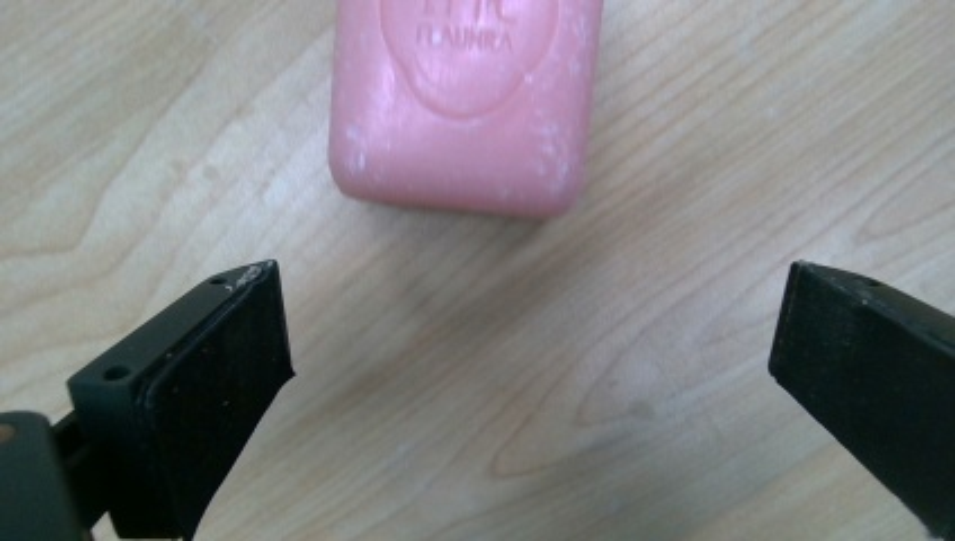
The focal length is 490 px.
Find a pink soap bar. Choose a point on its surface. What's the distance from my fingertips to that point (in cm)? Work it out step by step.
Where the fingertips would meet: pixel (519, 303), depth: about 11.4 cm
Pink soap bar: pixel (462, 89), depth: about 9.2 cm
Ahead = object depth - fingertip depth = 9.2 - 11.4 = -2.2 cm
Right of the fingertips: about -1.2 cm
Down from the fingertips: about -4.2 cm
Distance = sqrt(ahead^2 + right^2 + down^2) = sqrt((-2.2)^2 + (-1.2)^2 + (-4.2)^2) = 4.9 cm
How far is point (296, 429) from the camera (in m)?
0.136
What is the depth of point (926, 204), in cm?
12.6
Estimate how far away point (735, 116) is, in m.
0.122
